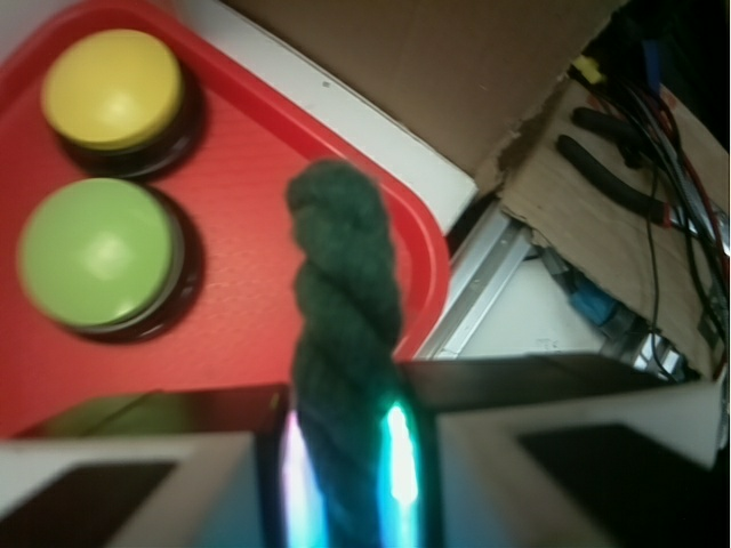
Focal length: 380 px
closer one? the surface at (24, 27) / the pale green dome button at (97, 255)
the pale green dome button at (97, 255)
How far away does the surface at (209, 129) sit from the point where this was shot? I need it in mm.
approx. 218 mm
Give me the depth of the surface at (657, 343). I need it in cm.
approx. 21.3 cm
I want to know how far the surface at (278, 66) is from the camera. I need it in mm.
approx. 235 mm
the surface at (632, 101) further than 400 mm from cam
nope
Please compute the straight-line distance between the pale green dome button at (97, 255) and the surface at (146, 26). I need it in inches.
approx. 6.0 in
